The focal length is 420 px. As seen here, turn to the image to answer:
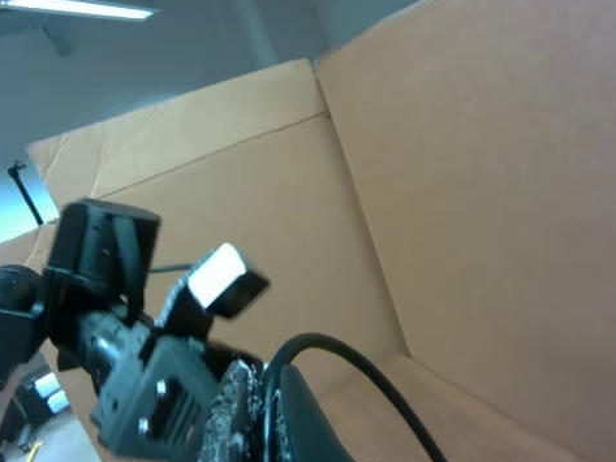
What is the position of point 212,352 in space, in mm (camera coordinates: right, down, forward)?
(-64, 81, 278)

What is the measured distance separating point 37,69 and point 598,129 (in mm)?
4925

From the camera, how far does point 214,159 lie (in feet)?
3.40

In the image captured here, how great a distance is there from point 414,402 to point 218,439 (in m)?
1.01

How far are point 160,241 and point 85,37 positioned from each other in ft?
13.94

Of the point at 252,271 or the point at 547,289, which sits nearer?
the point at 252,271

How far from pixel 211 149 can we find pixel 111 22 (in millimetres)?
4177

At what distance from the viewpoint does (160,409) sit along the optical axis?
0.22m

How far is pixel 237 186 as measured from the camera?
1.06 meters

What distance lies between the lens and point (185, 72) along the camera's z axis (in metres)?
4.48

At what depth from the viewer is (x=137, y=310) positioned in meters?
0.30

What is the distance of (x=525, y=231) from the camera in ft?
2.01

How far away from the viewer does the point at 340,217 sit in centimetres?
115.4

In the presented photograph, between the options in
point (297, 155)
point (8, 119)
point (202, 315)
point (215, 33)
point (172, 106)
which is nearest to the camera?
point (202, 315)

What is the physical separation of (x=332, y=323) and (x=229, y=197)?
0.43m

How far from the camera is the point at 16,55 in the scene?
396.6cm

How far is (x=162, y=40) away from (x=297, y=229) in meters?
4.16

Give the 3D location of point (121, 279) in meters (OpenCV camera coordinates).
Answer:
(-0.136, 0.035, 0.297)

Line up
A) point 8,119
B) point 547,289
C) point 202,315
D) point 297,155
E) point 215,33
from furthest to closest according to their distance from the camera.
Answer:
point 215,33 > point 8,119 > point 297,155 > point 547,289 > point 202,315

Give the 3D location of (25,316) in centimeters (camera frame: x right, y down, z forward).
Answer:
(-19.4, 5.9, 27.4)

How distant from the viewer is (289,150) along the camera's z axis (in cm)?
110.7

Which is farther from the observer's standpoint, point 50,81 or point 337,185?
point 50,81

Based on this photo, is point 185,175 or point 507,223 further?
point 185,175
